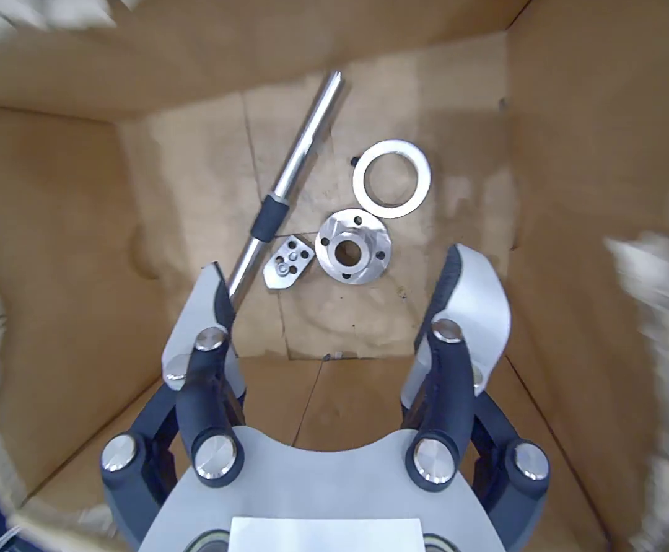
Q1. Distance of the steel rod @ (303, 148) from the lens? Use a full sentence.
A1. In this image, the depth of the steel rod @ (303, 148) is roughly 0.197 metres.

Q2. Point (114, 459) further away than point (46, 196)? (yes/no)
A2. No

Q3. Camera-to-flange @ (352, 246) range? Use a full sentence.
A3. From the viewpoint of this photo, the flange @ (352, 246) is 0.223 metres away.

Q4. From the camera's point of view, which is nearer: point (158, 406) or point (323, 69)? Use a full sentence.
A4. When point (158, 406) and point (323, 69) are compared by distance to the camera, the closer is point (158, 406).

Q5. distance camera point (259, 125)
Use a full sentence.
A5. From where the picture was taken, point (259, 125) is about 0.208 metres away.

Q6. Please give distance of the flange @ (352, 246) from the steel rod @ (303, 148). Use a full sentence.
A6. Between the flange @ (352, 246) and the steel rod @ (303, 148), the distance is 0.078 metres.

